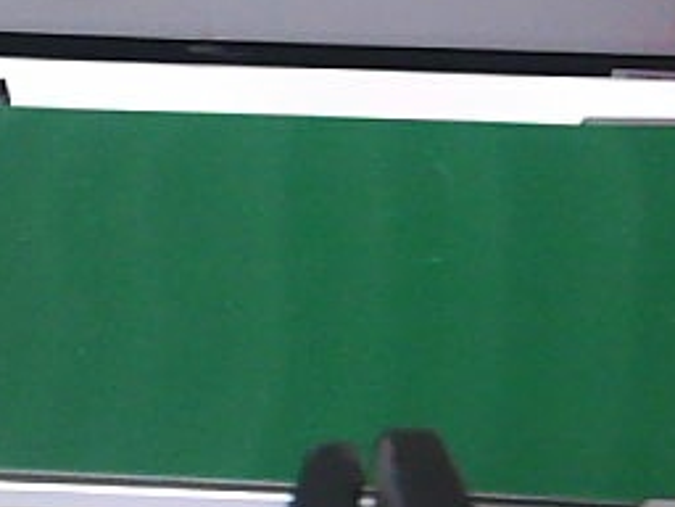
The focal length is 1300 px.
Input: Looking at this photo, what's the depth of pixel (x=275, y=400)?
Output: Approximately 275 mm.
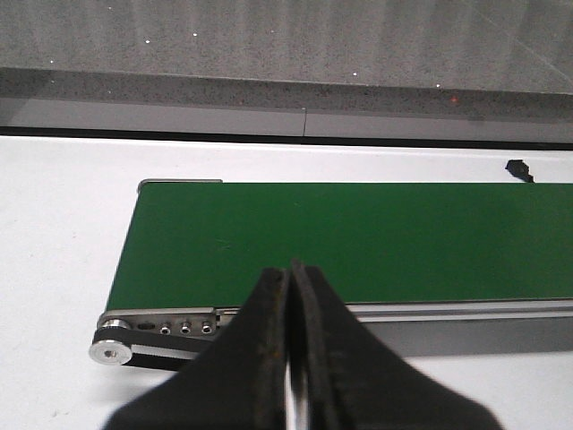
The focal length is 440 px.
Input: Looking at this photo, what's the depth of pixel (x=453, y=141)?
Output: Approximately 649 mm.
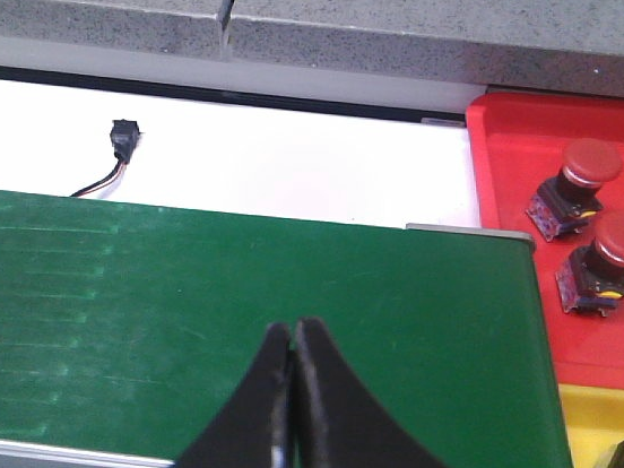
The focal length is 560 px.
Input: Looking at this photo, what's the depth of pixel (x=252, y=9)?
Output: Approximately 428 mm.
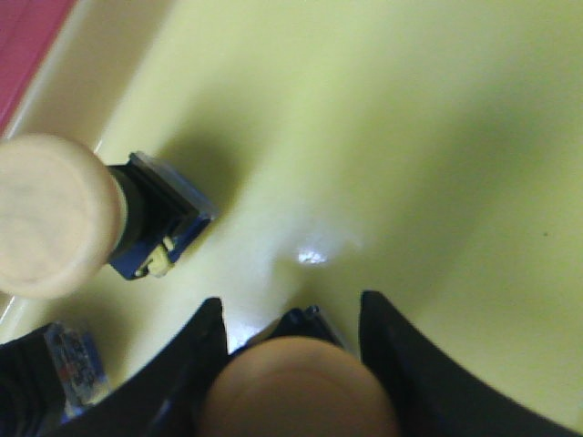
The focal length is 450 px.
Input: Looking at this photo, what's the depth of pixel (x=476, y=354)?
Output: Approximately 156 mm.
